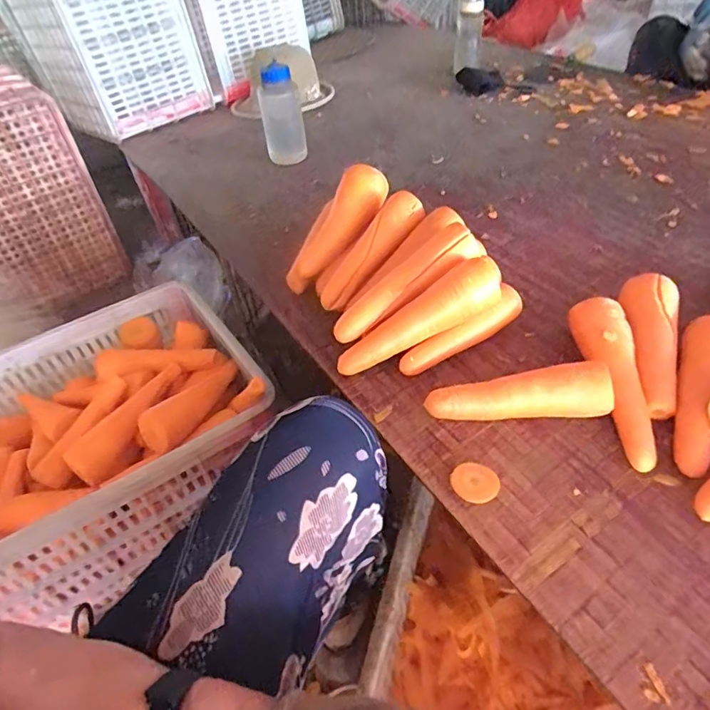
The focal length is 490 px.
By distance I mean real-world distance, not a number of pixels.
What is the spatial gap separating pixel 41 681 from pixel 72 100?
1.400m

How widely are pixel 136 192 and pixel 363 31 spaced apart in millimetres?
973

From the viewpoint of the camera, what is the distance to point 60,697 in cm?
28.1

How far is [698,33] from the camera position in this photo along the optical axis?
1069mm

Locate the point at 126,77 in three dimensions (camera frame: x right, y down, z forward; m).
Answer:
(-0.539, -0.655, 1.146)

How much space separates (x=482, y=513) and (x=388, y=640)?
15.3 centimetres

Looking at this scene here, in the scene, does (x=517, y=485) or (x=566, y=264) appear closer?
(x=517, y=485)

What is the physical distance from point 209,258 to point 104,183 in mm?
631

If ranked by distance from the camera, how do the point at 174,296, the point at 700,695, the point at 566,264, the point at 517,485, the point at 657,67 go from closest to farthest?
the point at 700,695, the point at 517,485, the point at 566,264, the point at 174,296, the point at 657,67

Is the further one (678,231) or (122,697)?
(678,231)

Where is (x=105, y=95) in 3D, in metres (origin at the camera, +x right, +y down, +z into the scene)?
(-0.599, -0.623, 1.168)

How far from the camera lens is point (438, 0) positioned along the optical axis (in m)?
1.676

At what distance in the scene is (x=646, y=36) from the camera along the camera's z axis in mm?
1205

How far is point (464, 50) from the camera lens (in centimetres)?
120.8

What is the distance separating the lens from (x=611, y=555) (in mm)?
412

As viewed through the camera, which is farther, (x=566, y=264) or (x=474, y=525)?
(x=566, y=264)

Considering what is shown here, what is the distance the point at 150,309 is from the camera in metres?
0.842

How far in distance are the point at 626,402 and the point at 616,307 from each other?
0.372 feet

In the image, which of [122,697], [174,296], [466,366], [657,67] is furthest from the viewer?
[657,67]

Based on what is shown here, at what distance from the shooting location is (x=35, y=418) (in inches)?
28.47

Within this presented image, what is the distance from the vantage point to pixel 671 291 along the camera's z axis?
22.08 inches

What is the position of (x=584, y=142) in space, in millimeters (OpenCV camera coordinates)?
(452, -418, 958)

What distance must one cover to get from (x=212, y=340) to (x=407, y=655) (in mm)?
511
